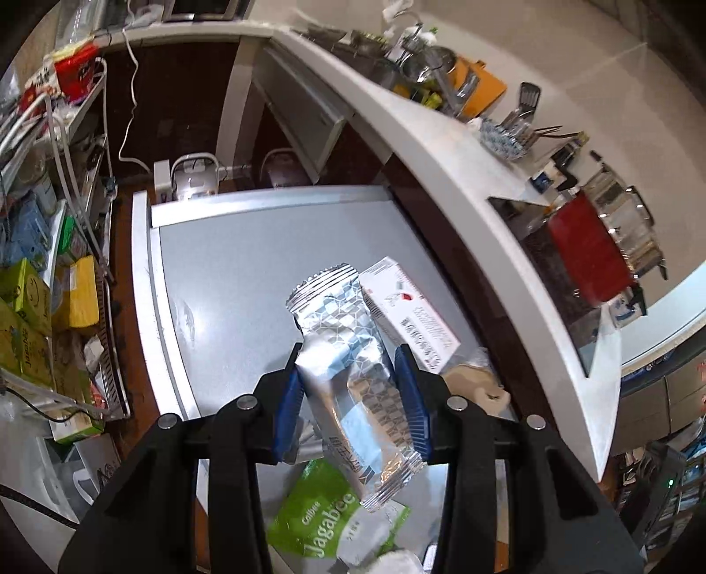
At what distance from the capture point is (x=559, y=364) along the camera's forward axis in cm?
23.9

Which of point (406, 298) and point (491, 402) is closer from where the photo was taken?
point (491, 402)

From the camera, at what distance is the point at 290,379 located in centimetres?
9.1

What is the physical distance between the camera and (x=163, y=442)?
0.053 metres

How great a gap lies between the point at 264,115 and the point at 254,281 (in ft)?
3.634

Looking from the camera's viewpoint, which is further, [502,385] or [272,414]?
[502,385]

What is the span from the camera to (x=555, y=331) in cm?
25.2

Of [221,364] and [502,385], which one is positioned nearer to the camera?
[221,364]

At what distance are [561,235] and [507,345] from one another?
0.711 ft

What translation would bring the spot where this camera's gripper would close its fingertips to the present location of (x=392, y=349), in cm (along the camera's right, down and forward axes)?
(4.6, 3.3, 16.3)

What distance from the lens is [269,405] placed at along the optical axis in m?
0.077

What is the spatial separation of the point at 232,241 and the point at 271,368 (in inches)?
5.73

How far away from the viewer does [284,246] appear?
305mm

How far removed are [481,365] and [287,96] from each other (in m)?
0.779

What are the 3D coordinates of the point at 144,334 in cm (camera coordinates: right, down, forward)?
(-17.3, 3.9, 17.6)

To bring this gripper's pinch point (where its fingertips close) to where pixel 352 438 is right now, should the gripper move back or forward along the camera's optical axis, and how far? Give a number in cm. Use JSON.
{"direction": "back", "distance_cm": 3.0}

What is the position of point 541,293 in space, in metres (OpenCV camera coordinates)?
(0.238, 0.007, 0.277)

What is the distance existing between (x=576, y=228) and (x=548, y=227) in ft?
0.214

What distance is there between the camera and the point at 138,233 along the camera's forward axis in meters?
0.211

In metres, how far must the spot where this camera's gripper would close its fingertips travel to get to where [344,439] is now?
0.041

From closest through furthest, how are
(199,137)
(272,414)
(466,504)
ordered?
(466,504), (272,414), (199,137)

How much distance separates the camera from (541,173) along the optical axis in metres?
0.584

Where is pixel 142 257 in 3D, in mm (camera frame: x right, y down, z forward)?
(-201, -30, 204)

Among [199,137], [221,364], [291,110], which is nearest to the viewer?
[221,364]

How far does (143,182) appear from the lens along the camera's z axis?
96.7cm

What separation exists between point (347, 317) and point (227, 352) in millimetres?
157

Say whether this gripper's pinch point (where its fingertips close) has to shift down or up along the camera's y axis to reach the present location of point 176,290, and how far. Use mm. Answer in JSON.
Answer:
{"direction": "up", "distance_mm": 32}
